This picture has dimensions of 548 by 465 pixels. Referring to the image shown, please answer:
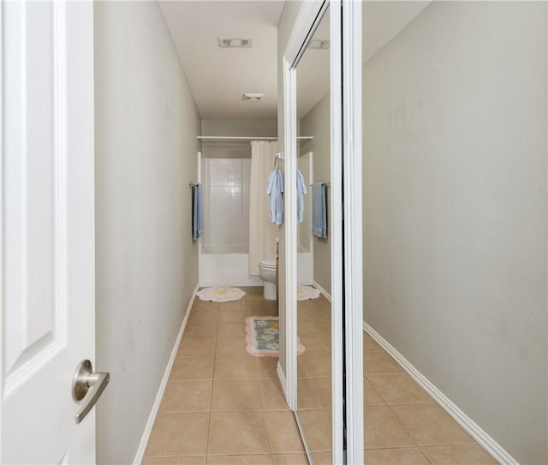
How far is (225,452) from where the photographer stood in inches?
69.2

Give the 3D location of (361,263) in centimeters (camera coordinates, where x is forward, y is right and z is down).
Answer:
(108, 26, 9)

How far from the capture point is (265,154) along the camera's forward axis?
5031 mm

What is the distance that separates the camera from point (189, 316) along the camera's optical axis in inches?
154

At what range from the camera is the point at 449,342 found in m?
0.69

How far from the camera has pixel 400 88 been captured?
81cm

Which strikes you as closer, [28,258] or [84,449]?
[28,258]

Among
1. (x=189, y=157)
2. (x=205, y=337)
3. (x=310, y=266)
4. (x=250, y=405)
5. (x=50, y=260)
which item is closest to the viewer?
(x=50, y=260)

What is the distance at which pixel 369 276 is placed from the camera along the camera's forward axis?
3.38 ft

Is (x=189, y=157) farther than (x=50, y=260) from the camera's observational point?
Yes

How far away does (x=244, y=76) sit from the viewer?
370 cm

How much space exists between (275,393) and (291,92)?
6.01ft

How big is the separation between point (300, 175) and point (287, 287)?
2.20 ft

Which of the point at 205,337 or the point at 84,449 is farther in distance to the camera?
the point at 205,337

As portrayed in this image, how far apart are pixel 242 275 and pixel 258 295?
0.63 meters

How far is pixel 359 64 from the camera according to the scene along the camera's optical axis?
1054 millimetres

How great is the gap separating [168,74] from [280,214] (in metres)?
1.31

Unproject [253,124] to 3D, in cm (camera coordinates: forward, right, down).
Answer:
(574, -31, -167)

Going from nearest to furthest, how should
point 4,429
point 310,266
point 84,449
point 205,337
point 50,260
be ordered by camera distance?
point 4,429, point 50,260, point 84,449, point 310,266, point 205,337

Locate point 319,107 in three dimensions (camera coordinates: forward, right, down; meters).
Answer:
(1.58, 0.20, -0.54)

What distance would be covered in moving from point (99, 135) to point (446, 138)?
1066 mm

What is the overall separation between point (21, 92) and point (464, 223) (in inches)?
27.4

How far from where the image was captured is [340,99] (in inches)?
48.4
